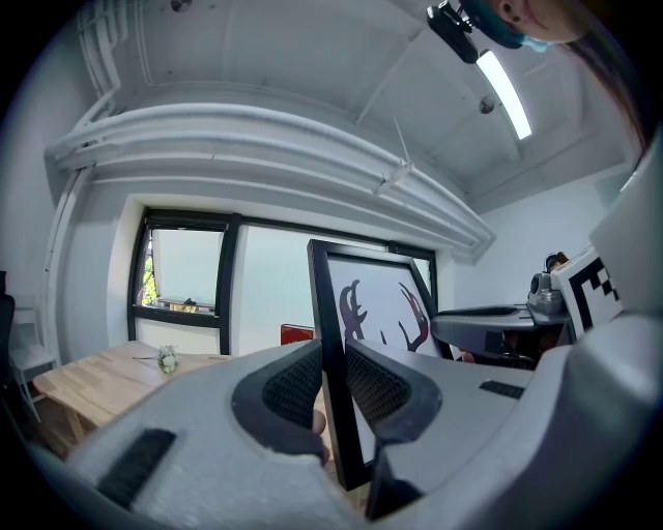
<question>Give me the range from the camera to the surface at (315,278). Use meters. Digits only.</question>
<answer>0.123</answer>
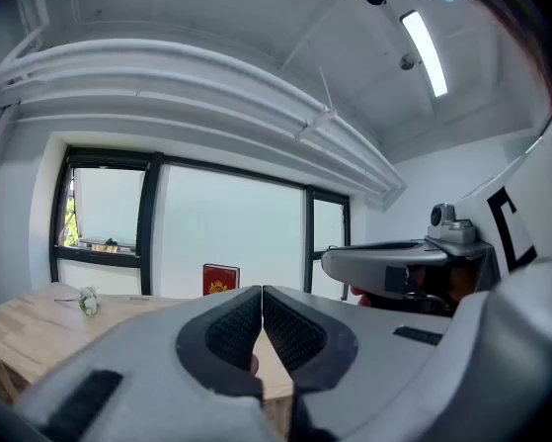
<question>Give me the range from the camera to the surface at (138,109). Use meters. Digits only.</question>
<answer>0.631</answer>
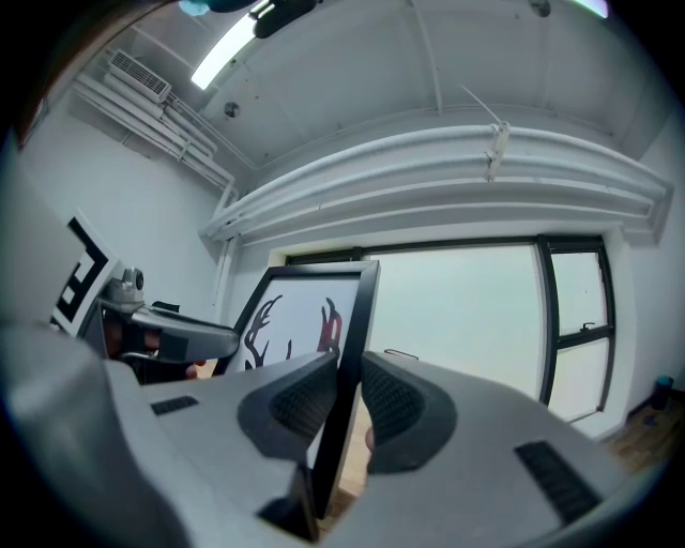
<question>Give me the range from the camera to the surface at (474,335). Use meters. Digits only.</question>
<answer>1.003</answer>
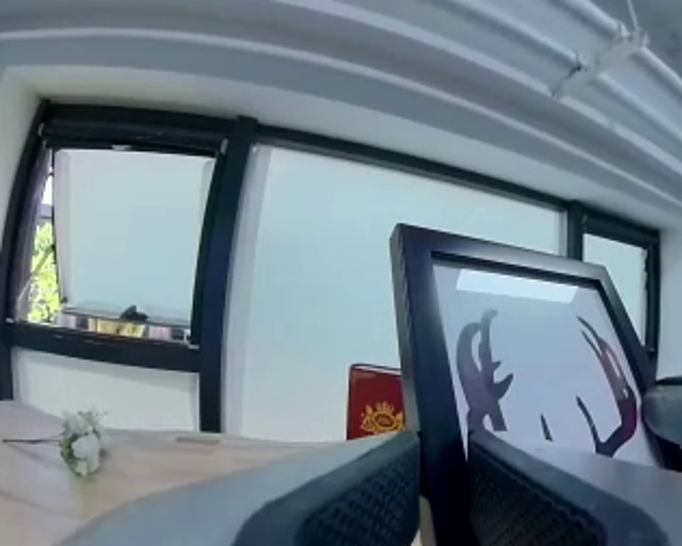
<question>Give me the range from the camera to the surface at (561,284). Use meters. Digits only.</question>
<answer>0.136</answer>
